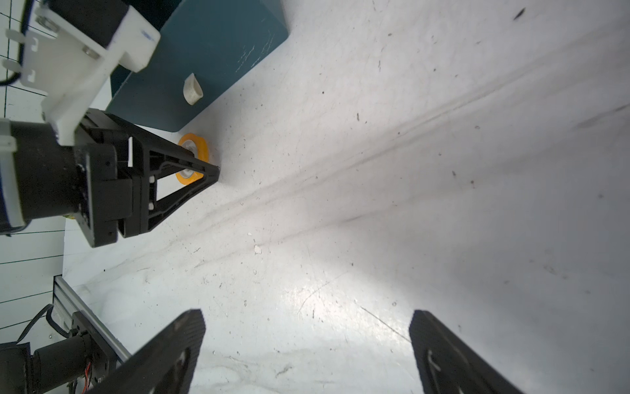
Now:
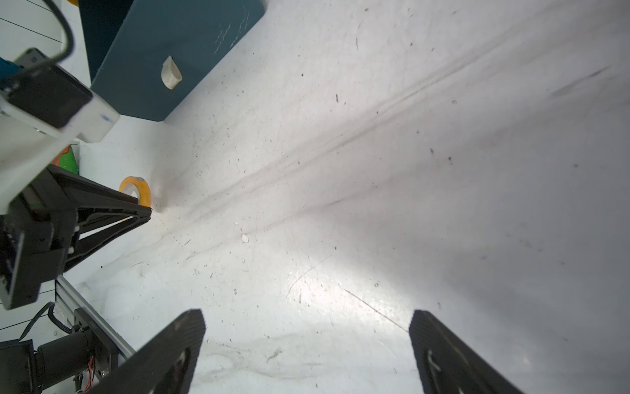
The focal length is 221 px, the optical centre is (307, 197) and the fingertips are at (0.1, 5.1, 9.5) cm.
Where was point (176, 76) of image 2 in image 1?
[197, 92]
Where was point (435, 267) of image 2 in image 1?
[455, 288]
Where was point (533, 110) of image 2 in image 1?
[556, 139]
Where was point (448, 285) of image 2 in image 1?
[468, 305]
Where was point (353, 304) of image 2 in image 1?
[370, 322]
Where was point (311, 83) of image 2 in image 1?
[332, 101]
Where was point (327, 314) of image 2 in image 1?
[342, 330]
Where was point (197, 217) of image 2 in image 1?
[208, 225]
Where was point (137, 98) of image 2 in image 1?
[157, 108]
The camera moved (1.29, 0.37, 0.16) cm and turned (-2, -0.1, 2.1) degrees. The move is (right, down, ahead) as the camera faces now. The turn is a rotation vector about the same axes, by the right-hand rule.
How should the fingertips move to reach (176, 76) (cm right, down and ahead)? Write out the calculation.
Same point in image 1: (197, 92)
Lens distortion: small
With the camera's turn undone = (197, 92) rotated by (2, 0.1, -2.1) degrees = (192, 87)
Disparity in x = 192 − 176 = 16 px
Pixels from centre = 192 − 307 = -115 px
Depth = (focal length × move right − pixels from centre × move ahead) / disparity = (221 × 1.29 − (-115) × 0.16) / 16 = (285.09 − (-18.4)) / 16 = 303.49 / 16 = 19.0 cm
Right of the camera ≈ -11.4 cm
Down from the camera ≈ -9.8 cm
From the fingertips = (right, down, depth) − fingertips = (-11.4, -9.8, 19.0) − (0.1, 5.1, 9.5) = (-11.5, -14.9, 9.5) cm
Would the fingertips close on that exact spot? no
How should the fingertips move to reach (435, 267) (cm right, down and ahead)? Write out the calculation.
Same point in image 1: (455, 288)
Lens distortion: small
With the camera's turn undone = (455, 288) rotated by (2, 0.1, -2.1) degrees = (457, 274)
Disparity in x = 457 − 435 = 22 px
Pixels from centre = 457 − 307 = 150 px
Depth = (focal length × move right − pixels from centre × move ahead) / disparity = (221 × 1.29 − 150 × 0.16) / 22 = (285.09 − 24) / 22 = 261.09 / 22 = 11.9 cm
Right of the camera ≈ 6.9 cm
Down from the camera ≈ 3.6 cm
From the fingertips = (right, down, depth) − fingertips = (6.9, 3.6, 11.9) − (0.1, 5.1, 9.5) = (6.8, -1.5, 2.4) cm
Would the fingertips close on that exact spot? no
